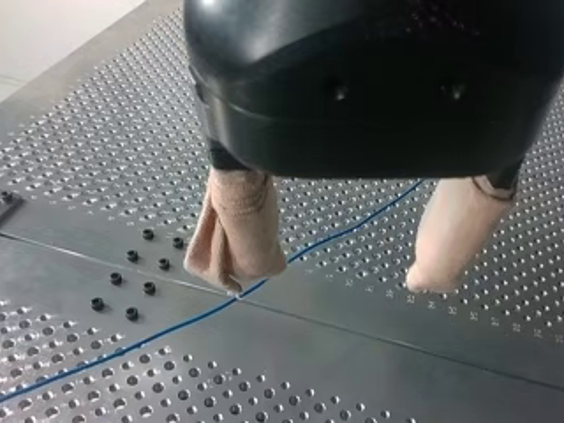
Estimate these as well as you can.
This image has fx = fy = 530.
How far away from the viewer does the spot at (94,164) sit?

About 595mm from the camera.

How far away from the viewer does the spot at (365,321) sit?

About 468mm from the camera.

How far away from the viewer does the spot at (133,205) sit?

About 552mm from the camera.

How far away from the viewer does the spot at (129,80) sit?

About 740mm from the camera.

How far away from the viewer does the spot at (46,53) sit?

About 1922mm from the camera.

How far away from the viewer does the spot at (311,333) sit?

About 452mm from the camera.

